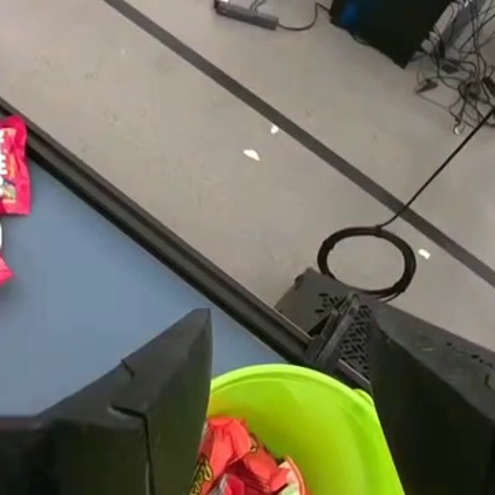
Q: Check the wrist cam and decide if the hand goes up or down to aim at the lime green basket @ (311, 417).
A: Down.
Q: What's the depth of the lime green basket in this frame? No need to be exact. Don't use digits.
A: Twenty-six centimetres.
Q: Where's the lime green basket relative to the claw, left or right?
A: Right.
